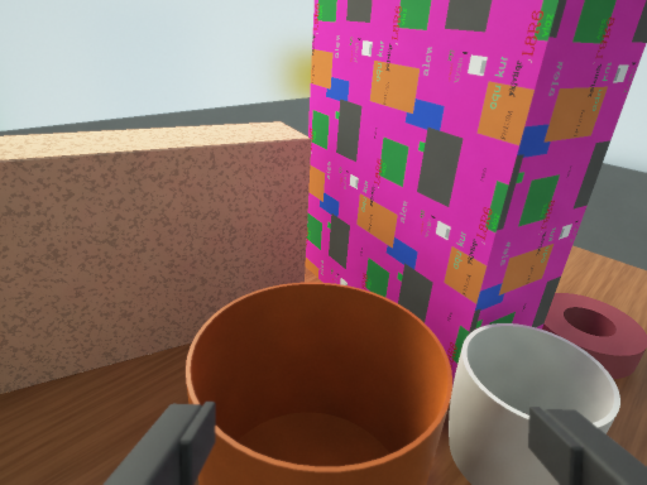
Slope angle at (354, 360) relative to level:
89 deg
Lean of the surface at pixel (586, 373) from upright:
0 deg
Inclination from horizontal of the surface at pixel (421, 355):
90 deg
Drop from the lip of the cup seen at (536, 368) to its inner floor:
5.0cm
